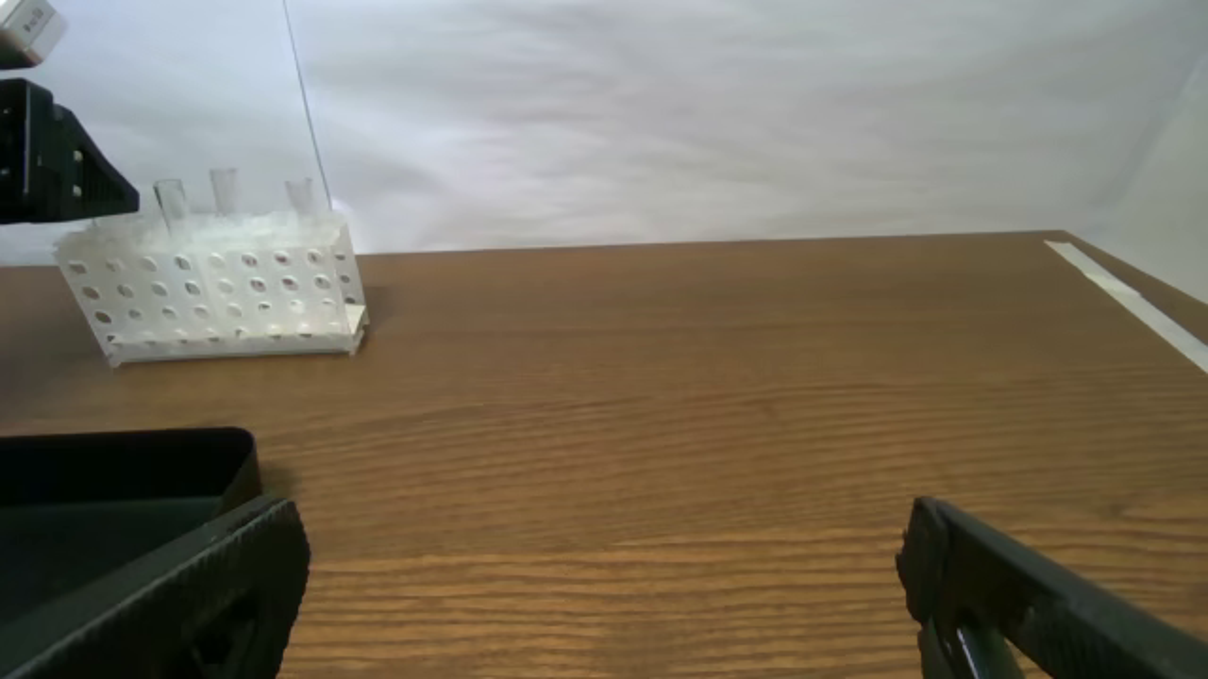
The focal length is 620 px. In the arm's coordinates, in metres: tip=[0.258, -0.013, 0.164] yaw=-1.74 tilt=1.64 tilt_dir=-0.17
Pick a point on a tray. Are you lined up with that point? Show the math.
Tray: pixel (114, 470)
Where the gripper would land if it went straight down: below the image
Gap right in the image ~ -0.264 m
Gap up in the image ~ 0.153 m
Image right, in the arm's axes = (cos(yaw), sin(yaw)) = (cos(-1.74), sin(-1.74)) = (-0.168, -0.986)
Image up, in the arm's axes = (-sin(yaw), cos(yaw)) = (0.986, -0.168)
Move = gap right * image right + gap up * image up = -0.264 * (-0.168, -0.986) + 0.153 * (0.986, -0.168) = (0.195, 0.235) m
New position = tip + move = (0.258, -0.013) + (0.195, 0.235) = (0.453, 0.222) m
Distance to move = sqrt(0.195**2 + 0.235**2) = 0.305 m
Lined up (within 0.02 m)? 0.305 >= 0.02, so no
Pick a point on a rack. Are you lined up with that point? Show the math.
Rack: pixel (216, 285)
Where the gripper would land if it went straight down: below the image
Gap right in the image ~ -0.286 m
Gap up in the image ~ 0.294 m
Image right, in the arm's axes = (cos(yaw), sin(yaw)) = (cos(-1.74), sin(-1.74)) = (-0.168, -0.986)
Image up, in the arm's axes = (-sin(yaw), cos(yaw)) = (0.986, -0.168)
Move = gap right * image right + gap up * image up = -0.286 * (-0.168, -0.986) + 0.294 * (0.986, -0.168) = (0.338, 0.233) m
New position = tip + move = (0.258, -0.013) + (0.338, 0.233) = (0.596, 0.220) m
Distance to move = sqrt(0.338**2 + 0.233**2) = 0.411 m
Lined up (within 0.02 m)? 0.411 >= 0.02, so no
